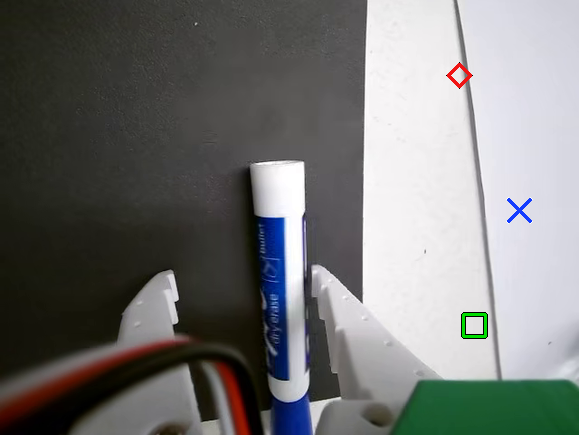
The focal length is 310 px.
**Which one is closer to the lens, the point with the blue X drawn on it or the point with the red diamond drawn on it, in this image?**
the point with the red diamond drawn on it

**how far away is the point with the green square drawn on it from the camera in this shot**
16.6 centimetres

